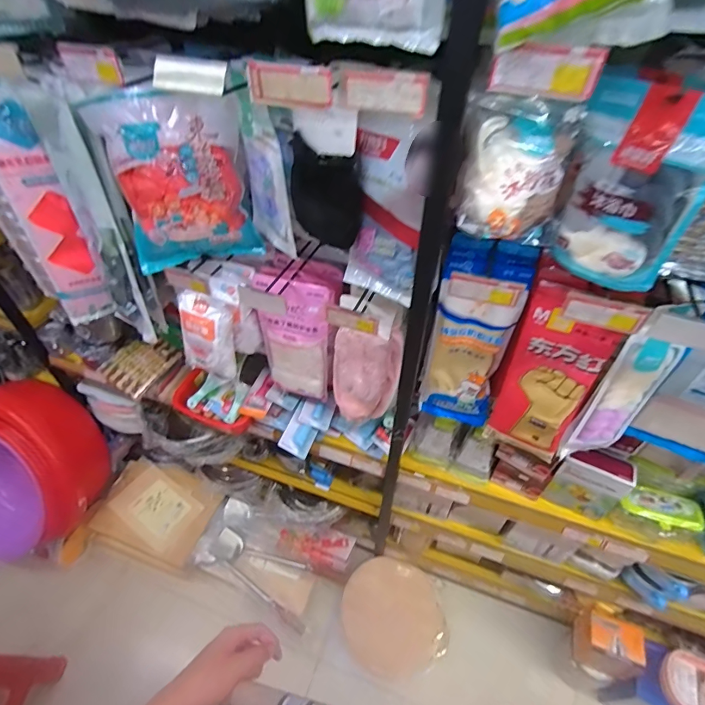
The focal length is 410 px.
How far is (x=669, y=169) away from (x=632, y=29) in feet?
0.470

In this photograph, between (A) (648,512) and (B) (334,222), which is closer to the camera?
(B) (334,222)

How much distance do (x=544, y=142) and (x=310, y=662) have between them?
1.545m

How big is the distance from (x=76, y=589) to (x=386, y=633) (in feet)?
3.592

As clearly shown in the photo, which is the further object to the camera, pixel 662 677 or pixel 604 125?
pixel 662 677

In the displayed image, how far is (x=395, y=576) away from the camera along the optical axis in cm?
153.3

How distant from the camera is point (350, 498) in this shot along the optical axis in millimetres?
1312

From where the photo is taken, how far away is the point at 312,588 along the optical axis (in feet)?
4.571

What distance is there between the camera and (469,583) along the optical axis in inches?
55.11

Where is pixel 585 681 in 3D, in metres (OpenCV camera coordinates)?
(0.706, 0.999, 1.233)

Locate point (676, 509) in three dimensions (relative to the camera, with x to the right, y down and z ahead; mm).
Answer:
(727, 353, 909)

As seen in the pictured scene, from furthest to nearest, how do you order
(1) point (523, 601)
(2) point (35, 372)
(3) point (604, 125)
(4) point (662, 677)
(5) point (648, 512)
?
1. (2) point (35, 372)
2. (1) point (523, 601)
3. (4) point (662, 677)
4. (5) point (648, 512)
5. (3) point (604, 125)

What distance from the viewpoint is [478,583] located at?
1.378 m

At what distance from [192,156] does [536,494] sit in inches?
40.38

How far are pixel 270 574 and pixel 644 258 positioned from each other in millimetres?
1426

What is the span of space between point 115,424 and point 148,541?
42.7 cm

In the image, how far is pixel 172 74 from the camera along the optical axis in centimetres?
48.5

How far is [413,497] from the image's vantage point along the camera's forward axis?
1.198 meters

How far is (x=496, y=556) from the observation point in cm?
120.7

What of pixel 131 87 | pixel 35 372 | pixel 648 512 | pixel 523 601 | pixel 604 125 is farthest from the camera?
pixel 35 372

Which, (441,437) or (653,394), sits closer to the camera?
(653,394)

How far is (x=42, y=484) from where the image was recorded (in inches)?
57.49

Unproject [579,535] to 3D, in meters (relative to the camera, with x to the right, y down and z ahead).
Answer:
(0.540, 0.435, 0.967)
